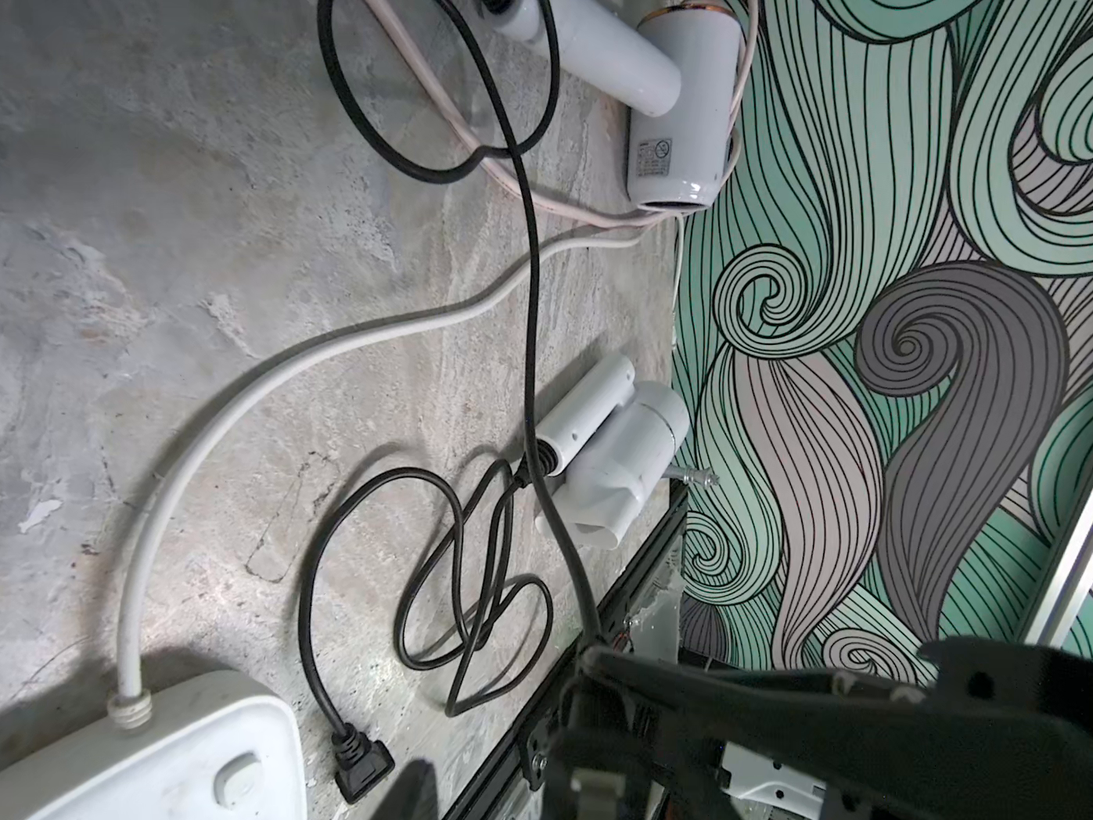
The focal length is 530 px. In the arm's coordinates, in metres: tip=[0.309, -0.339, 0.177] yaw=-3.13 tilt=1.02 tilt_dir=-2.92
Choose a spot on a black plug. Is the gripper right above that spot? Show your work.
Black plug: at (585, 798)
Going straight down, the gripper lands at: (157, 571)
Offset right in the image ≈ 0.001 m
Offset up in the image ≈ -0.001 m
Image right, in the arm's axes = (cos(yaw), sin(yaw)) = (cos(-3.13), sin(-3.13)) = (-1.000, -0.012)
Image up, in the arm's axes = (-sin(yaw), cos(yaw)) = (0.012, -1.000)
Move = offset right × image right + offset up × image up = 0.001 × (-1.000, -0.012) + (-0.001) × (0.012, -1.000) = (-0.001, 0.001) m
New position = tip + move = (0.309, -0.339) + (-0.001, 0.001) = (0.308, -0.338) m
Length of the move = √((-0.001)² + 0.001²) = 0.001 m
Lined up (within 0.02 m)? 0.001 < 0.02, so yes
